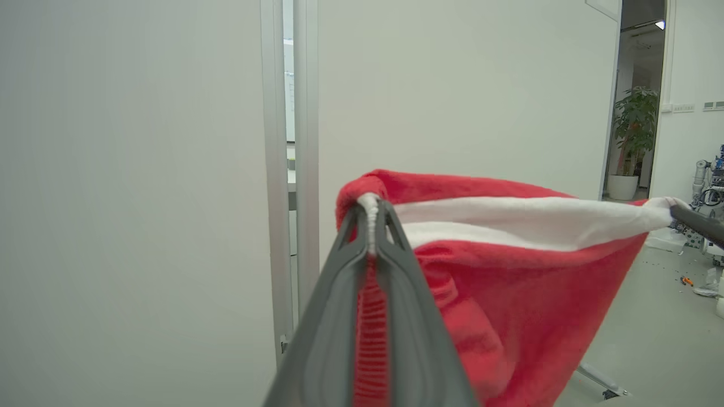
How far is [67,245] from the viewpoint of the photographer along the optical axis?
0.322m

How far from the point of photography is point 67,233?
0.321 m

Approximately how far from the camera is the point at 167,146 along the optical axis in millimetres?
361

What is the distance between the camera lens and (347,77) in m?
0.464

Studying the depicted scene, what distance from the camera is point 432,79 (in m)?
0.540

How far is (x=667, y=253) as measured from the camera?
2078mm

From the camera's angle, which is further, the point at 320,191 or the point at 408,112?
the point at 408,112

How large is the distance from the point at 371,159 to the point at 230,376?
430 millimetres

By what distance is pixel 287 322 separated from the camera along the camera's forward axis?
1.529 feet

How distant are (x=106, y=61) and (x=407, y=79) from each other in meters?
0.446

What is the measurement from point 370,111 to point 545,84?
0.506 metres

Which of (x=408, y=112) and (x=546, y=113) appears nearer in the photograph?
(x=408, y=112)

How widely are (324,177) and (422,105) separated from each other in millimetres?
242

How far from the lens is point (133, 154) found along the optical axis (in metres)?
0.345

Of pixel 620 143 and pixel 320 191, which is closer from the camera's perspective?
pixel 320 191

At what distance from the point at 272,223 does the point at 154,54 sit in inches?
10.76

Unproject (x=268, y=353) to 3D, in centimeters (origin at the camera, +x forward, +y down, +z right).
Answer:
(45.8, 26.6, -15.5)

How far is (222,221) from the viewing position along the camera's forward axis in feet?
1.317

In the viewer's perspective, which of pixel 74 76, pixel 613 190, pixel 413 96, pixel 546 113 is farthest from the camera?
pixel 613 190

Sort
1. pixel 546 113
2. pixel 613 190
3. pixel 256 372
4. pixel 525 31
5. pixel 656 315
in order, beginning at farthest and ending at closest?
1. pixel 613 190
2. pixel 656 315
3. pixel 546 113
4. pixel 525 31
5. pixel 256 372

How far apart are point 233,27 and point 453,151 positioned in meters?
0.451

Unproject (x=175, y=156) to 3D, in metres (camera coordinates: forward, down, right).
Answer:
(0.366, -0.052, -0.251)

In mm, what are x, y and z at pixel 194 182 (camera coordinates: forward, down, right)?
(380, -18, -231)
